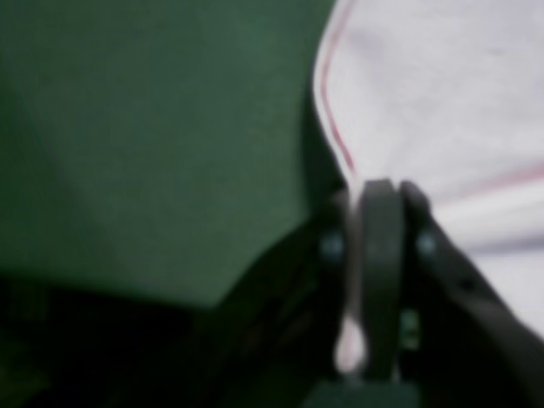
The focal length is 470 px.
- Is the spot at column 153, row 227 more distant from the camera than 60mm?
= Yes
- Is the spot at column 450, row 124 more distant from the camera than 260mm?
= No
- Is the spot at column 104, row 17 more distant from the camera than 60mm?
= Yes
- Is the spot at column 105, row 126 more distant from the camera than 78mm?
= Yes
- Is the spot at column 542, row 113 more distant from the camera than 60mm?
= Yes
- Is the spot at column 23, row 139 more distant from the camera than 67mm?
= Yes
